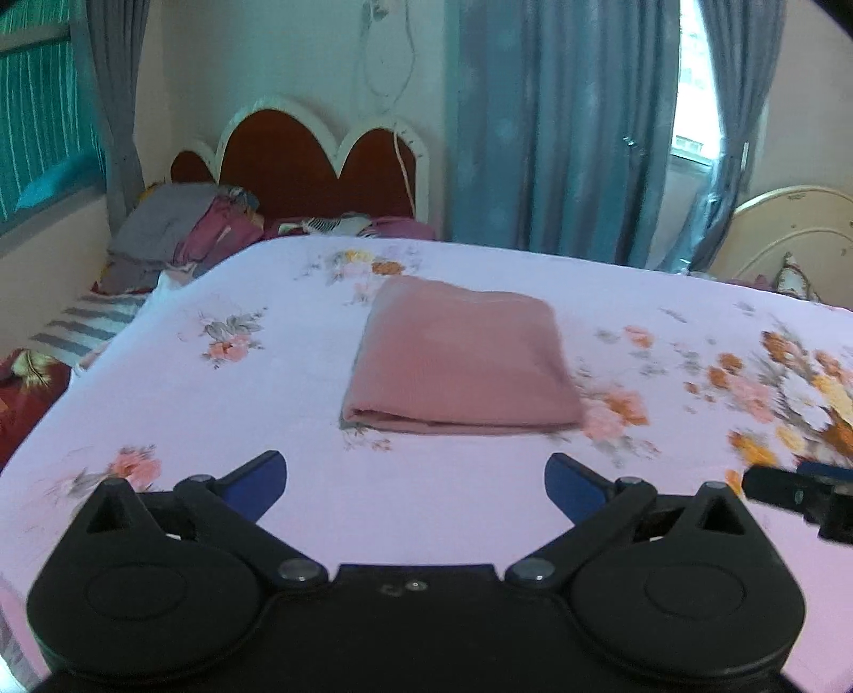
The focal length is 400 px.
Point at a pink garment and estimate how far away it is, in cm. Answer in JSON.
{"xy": [462, 356], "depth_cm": 41.0}
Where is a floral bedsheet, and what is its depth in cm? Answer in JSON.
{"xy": [213, 426], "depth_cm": 35.7}
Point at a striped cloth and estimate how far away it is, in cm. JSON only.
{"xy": [86, 324], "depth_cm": 104.7}
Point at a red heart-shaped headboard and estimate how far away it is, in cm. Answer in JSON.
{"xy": [314, 159], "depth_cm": 147.3}
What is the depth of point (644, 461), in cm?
33.3
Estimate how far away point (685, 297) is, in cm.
62.9
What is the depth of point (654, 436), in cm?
35.9
